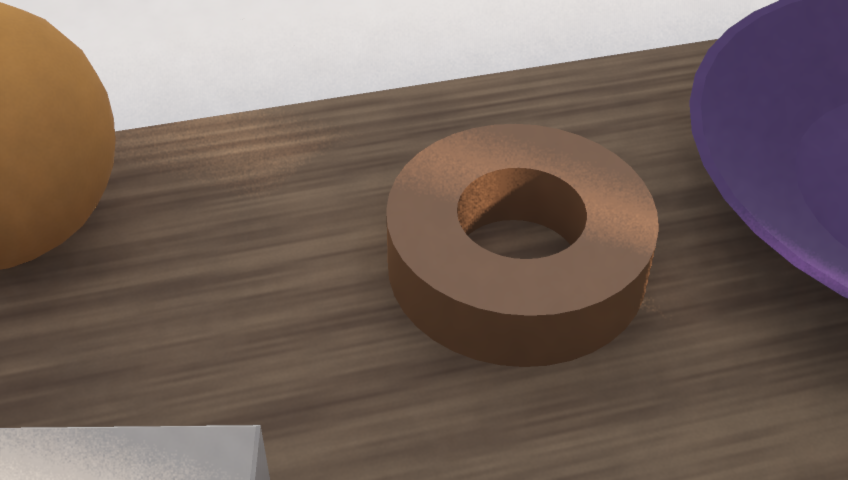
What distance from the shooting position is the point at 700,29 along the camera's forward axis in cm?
159.7

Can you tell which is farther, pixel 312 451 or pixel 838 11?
pixel 838 11

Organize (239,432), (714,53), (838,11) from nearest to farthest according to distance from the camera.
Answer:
(239,432) → (714,53) → (838,11)

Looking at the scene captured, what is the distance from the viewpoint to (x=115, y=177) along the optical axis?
0.308 meters

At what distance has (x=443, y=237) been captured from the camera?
26.6 centimetres

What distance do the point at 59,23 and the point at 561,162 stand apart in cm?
145.9

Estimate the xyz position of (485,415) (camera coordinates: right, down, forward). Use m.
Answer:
(0.014, 0.040, 0.254)

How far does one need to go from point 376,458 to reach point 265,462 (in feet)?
0.088

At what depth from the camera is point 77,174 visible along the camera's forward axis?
0.853ft

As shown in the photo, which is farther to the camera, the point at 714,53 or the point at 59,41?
the point at 714,53

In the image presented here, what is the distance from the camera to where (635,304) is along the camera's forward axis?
0.882 ft

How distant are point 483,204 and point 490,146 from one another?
0.60 inches

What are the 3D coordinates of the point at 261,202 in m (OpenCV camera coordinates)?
(-0.044, -0.010, 0.302)

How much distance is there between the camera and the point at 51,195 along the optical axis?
0.838ft

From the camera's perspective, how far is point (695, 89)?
0.990 feet

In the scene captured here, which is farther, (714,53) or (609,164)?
(714,53)

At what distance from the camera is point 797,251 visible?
0.262 m

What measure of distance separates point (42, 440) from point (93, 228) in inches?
3.42

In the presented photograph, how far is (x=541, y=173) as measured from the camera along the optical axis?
0.931 feet

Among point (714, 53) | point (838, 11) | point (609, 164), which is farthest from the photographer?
point (838, 11)

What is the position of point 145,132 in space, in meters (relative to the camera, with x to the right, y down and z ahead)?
(-0.081, -0.031, 0.322)

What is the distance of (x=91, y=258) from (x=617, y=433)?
0.461ft

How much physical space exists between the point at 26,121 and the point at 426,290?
98 mm
